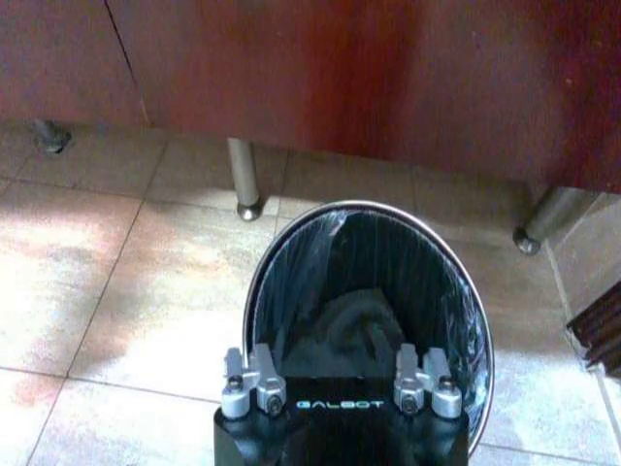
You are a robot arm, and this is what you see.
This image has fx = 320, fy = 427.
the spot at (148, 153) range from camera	77.5 cm
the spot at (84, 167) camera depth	74.8 cm
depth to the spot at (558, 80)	40.1 cm
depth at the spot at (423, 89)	42.6 cm
